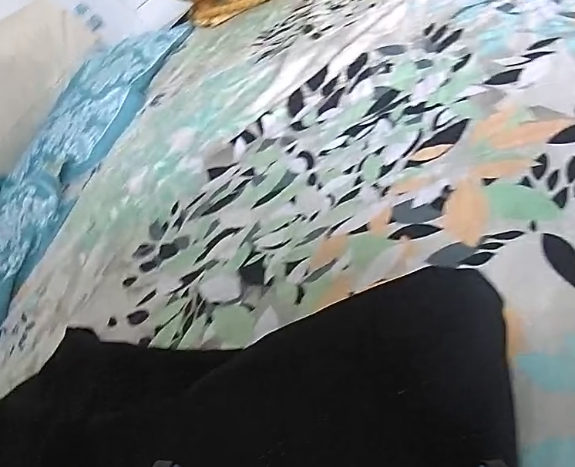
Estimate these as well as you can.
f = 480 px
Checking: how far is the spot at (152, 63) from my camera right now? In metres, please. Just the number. 1.300
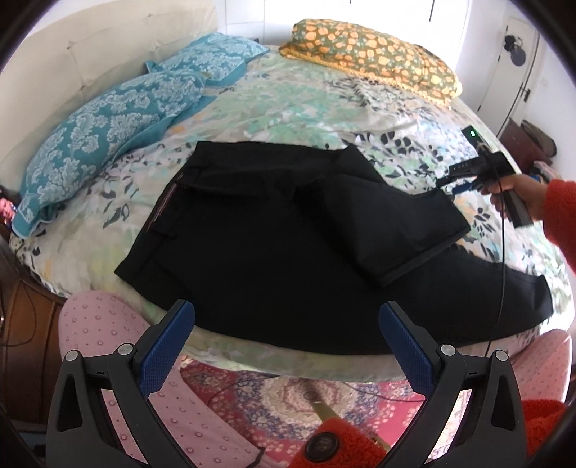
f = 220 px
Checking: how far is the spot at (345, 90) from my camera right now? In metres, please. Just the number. 0.747
